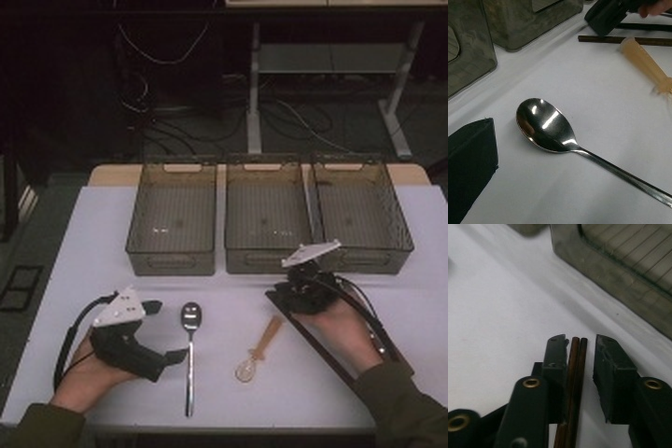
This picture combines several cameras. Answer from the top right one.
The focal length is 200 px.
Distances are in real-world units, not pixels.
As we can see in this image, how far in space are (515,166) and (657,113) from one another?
0.132 metres

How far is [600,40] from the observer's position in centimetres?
24.9

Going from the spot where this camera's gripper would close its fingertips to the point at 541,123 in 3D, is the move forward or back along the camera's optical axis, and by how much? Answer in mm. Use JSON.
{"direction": "forward", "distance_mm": 41}

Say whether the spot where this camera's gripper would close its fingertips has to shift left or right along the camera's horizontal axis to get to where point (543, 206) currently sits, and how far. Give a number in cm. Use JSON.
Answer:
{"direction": "left", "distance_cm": 2.9}

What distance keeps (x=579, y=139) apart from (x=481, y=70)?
0.378 ft

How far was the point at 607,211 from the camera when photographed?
0.128 meters

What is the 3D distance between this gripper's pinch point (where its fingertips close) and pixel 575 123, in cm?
6.0

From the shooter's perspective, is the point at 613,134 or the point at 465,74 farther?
the point at 465,74

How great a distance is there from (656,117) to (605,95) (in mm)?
51

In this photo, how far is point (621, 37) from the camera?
253 mm

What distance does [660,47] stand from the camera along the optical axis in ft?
0.823

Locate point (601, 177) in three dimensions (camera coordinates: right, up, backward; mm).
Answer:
(30, -47, -142)

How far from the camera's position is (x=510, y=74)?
0.209 metres

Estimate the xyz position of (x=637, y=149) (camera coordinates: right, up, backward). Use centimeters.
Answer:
(6.1, -3.0, -15.7)

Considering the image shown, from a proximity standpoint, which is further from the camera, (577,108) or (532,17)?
(532,17)

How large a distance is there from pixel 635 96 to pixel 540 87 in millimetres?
93

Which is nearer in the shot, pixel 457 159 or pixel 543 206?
pixel 457 159

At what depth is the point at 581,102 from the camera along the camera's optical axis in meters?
0.187

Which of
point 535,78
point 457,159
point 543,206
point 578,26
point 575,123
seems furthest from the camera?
point 578,26

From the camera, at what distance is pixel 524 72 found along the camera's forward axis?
0.212m

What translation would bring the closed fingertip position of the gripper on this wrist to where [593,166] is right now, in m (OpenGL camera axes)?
(0.005, -0.033, -0.035)

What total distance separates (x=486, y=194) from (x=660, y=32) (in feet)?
0.948

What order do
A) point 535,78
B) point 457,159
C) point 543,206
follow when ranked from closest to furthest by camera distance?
point 457,159
point 543,206
point 535,78

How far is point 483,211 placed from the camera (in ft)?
0.421

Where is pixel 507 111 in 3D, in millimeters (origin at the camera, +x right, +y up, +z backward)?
(-45, 0, -178)

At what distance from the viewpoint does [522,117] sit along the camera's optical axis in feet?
0.500

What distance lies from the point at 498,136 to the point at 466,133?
0.089 metres
